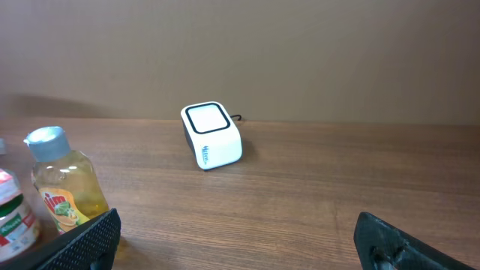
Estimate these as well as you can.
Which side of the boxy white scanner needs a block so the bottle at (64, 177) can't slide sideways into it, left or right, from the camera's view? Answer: left
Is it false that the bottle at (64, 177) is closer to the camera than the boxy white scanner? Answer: no
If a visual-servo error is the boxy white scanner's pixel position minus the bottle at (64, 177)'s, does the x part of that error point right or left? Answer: right
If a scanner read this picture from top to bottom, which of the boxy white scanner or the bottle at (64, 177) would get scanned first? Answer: the boxy white scanner
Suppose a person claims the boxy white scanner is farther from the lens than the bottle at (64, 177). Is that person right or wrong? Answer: right
